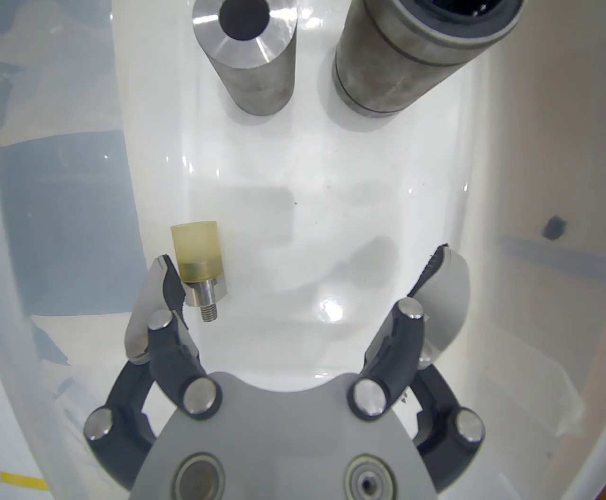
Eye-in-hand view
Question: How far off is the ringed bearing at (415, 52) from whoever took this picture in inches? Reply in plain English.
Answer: I'd say 2.6 inches.

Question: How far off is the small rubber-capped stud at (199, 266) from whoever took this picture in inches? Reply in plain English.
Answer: I'd say 4.7 inches.

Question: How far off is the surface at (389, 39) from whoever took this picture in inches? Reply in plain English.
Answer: I'd say 2.6 inches.

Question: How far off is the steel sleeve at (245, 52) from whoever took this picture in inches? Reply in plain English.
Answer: I'd say 3.0 inches.

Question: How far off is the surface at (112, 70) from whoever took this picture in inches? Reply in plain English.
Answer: I'd say 4.8 inches.

